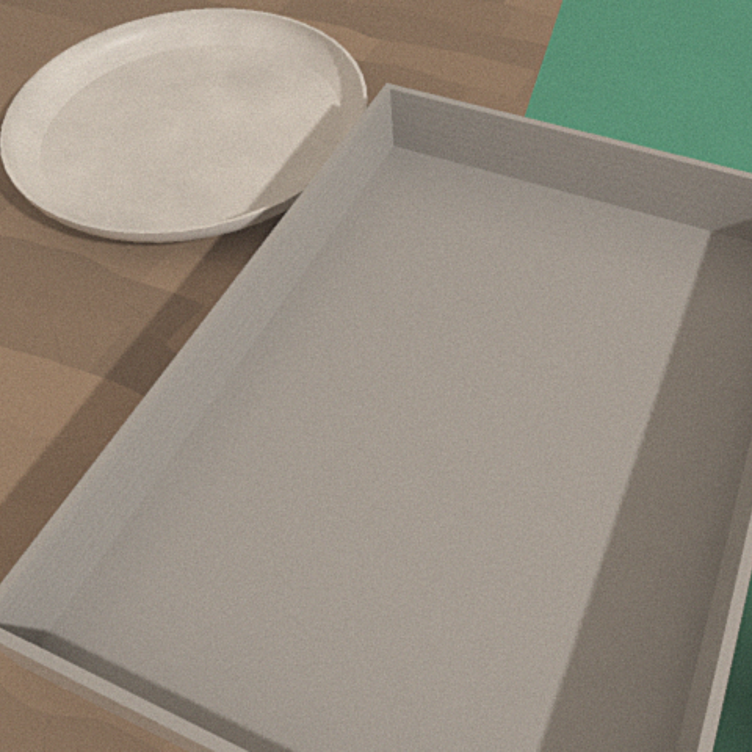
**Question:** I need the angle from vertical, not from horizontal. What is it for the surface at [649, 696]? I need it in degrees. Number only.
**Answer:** 90

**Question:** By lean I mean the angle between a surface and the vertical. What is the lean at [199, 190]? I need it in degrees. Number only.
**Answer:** 90

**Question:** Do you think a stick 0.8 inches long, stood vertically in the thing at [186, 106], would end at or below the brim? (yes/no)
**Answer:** no

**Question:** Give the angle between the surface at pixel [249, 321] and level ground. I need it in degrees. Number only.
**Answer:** 90

